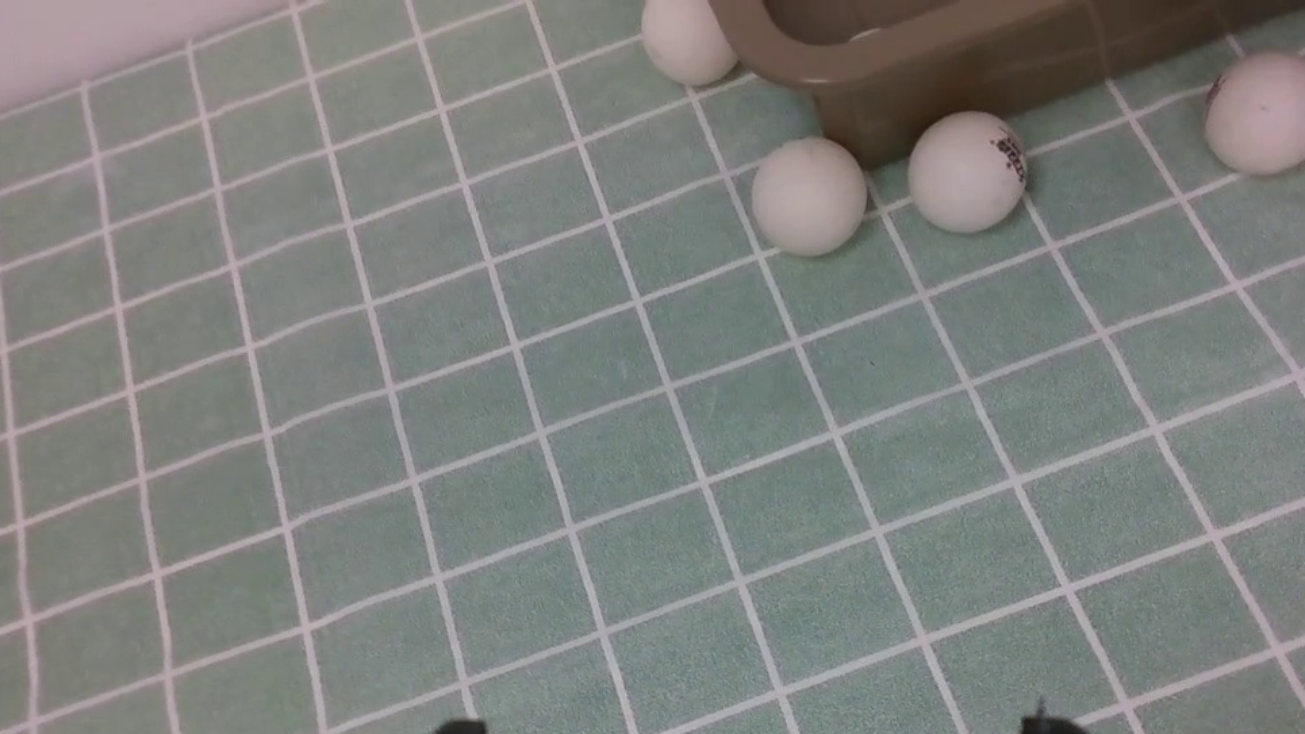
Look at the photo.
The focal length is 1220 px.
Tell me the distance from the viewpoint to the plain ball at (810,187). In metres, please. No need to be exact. 0.41
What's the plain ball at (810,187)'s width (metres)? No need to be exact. 0.04
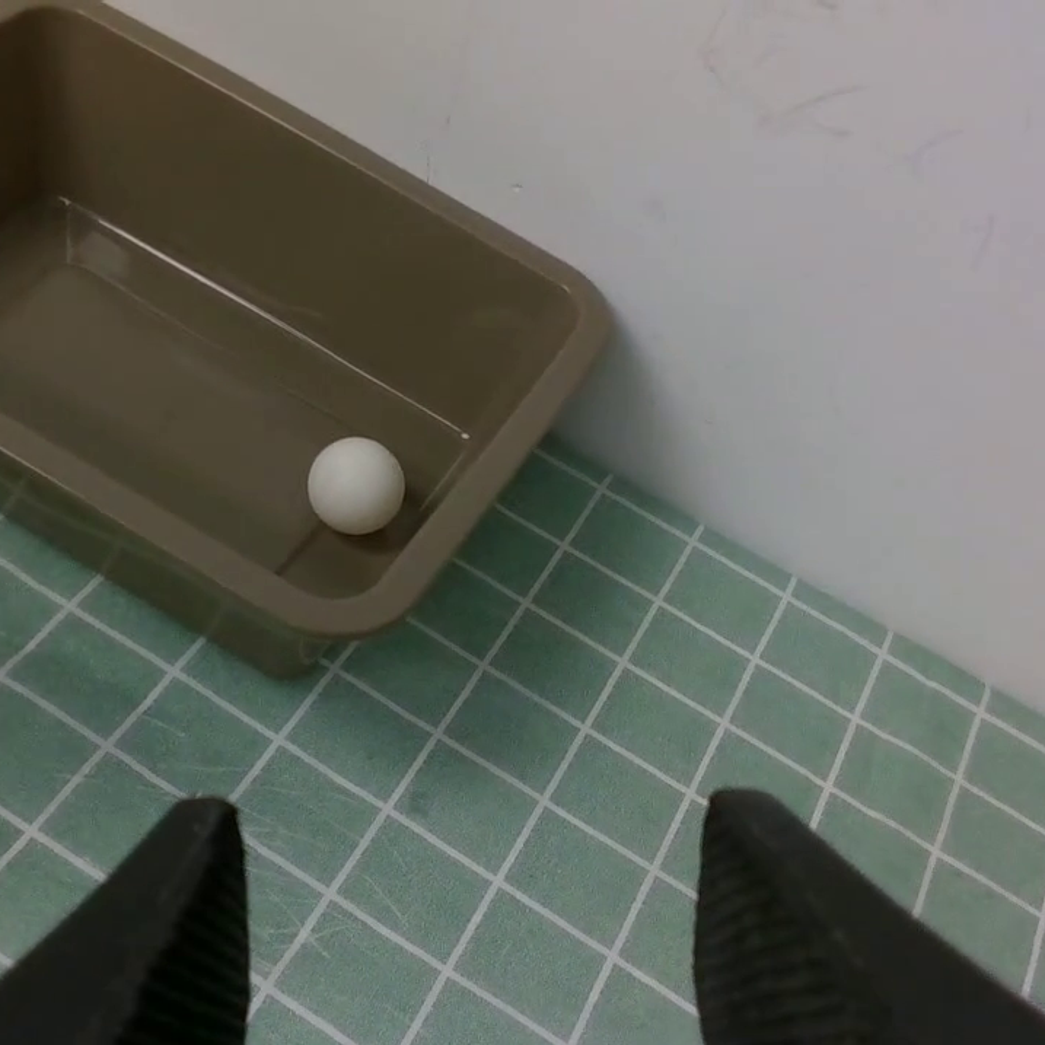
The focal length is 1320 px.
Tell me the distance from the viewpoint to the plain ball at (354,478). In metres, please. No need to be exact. 0.53
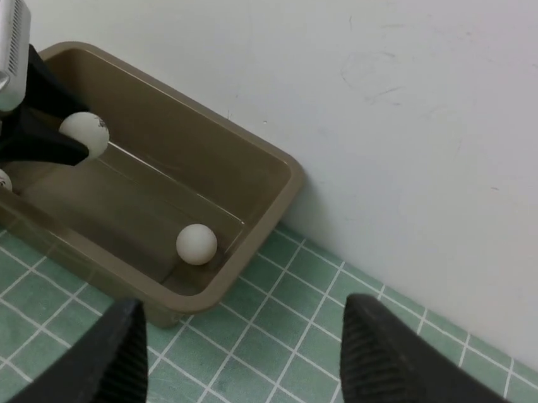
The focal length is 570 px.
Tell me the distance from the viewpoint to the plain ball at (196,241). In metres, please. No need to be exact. 0.56
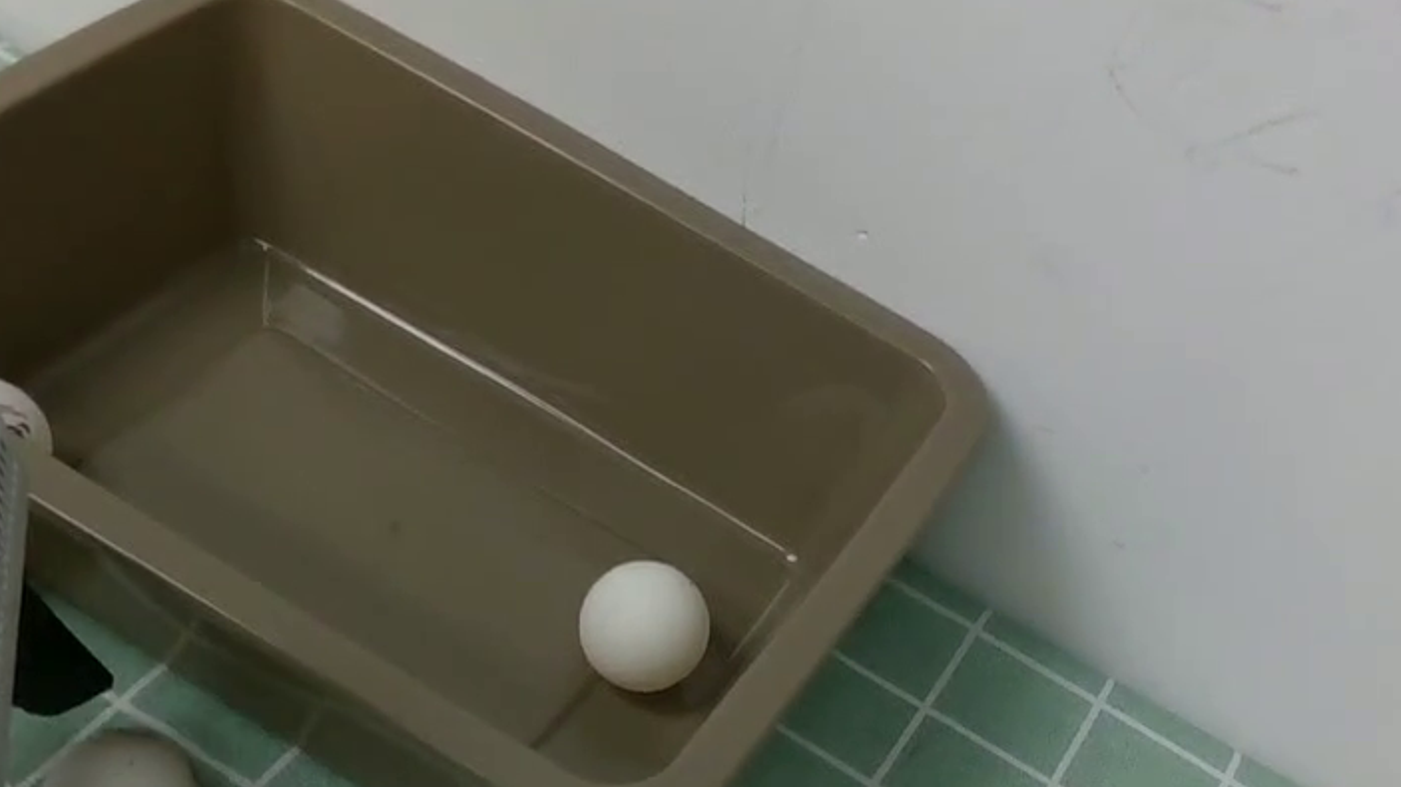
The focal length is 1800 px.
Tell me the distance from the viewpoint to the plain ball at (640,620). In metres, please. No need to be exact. 0.54
